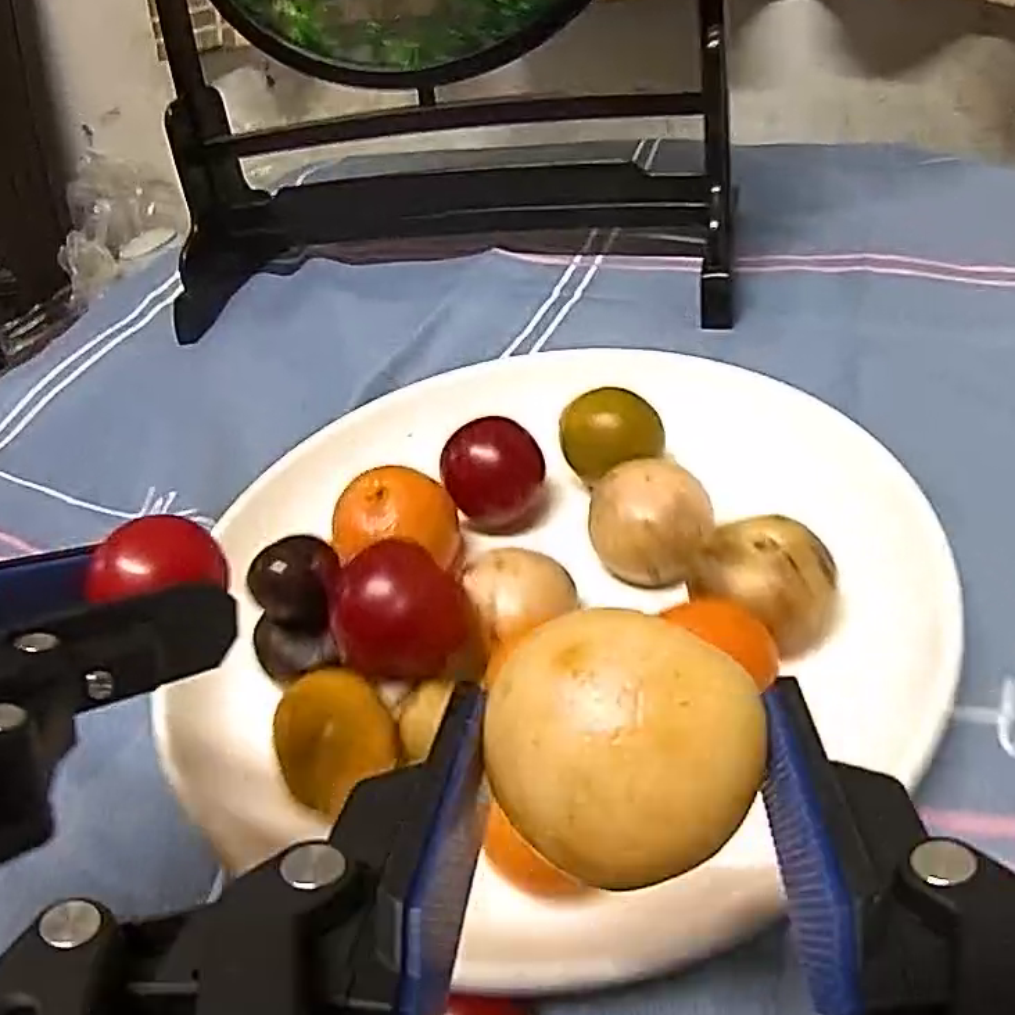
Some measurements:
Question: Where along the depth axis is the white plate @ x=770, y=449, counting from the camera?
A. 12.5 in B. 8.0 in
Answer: A. 12.5 in

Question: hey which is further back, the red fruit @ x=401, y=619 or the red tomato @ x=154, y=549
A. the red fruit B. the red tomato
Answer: A. the red fruit

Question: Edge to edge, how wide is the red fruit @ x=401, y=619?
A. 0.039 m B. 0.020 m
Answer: A. 0.039 m

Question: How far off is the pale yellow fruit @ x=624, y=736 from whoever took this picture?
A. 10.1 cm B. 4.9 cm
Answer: A. 10.1 cm

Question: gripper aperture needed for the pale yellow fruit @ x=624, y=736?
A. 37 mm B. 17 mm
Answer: A. 37 mm

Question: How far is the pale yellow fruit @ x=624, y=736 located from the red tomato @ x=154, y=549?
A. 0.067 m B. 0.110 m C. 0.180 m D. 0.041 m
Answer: B. 0.110 m

